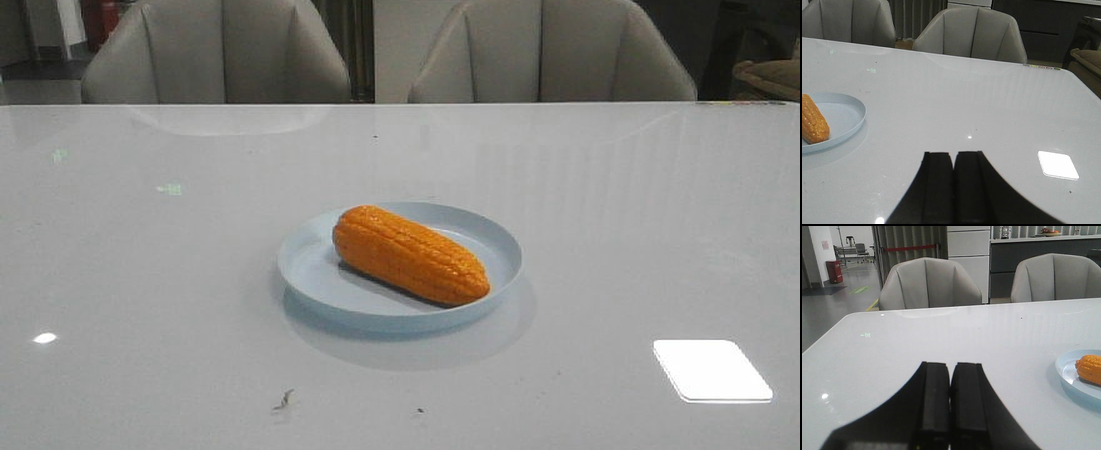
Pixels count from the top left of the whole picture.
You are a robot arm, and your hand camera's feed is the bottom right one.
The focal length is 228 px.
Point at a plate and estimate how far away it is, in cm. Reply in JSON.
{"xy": [1068, 371], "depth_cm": 45.5}
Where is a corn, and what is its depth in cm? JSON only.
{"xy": [1090, 368], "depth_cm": 40.6}
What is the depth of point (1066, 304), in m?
0.88
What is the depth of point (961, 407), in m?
0.08
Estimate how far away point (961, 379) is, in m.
0.10
